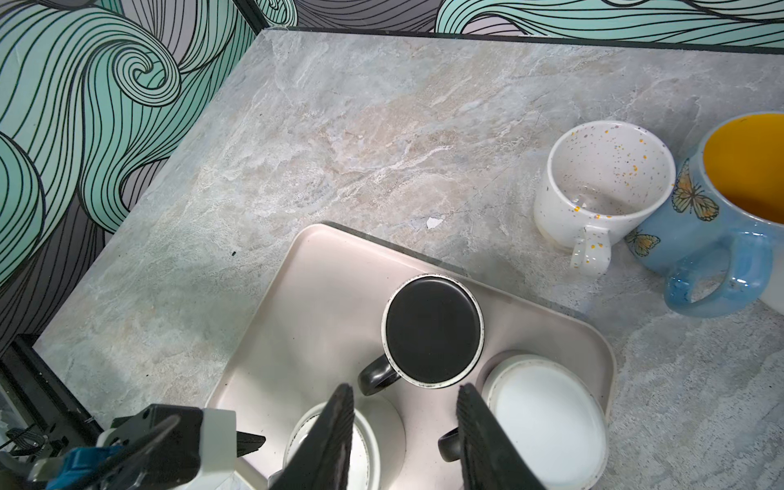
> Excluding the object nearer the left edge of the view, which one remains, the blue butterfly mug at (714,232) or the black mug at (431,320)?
The blue butterfly mug.
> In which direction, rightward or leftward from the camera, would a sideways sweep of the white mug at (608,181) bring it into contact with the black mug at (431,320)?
Leftward.
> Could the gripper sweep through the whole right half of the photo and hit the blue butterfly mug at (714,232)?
Yes.
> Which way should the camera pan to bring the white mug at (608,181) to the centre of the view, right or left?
Right.
